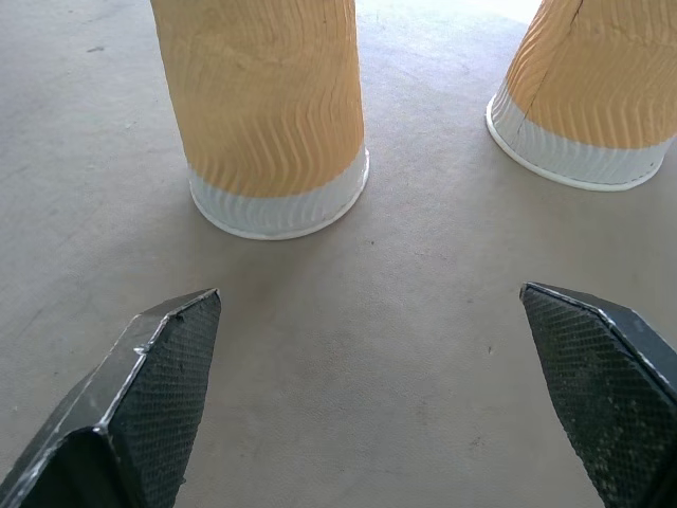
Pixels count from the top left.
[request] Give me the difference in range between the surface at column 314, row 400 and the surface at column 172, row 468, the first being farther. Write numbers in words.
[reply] Five centimetres
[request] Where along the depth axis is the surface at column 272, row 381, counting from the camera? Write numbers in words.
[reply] Thirteen centimetres
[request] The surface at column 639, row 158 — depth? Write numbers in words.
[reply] Seventeen centimetres
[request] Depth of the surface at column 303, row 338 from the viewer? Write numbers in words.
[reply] Thirteen centimetres
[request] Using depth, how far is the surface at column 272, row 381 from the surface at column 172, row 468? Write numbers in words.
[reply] Six centimetres
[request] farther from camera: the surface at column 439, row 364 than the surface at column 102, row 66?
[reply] Nope
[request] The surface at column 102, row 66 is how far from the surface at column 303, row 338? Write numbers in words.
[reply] Nineteen centimetres
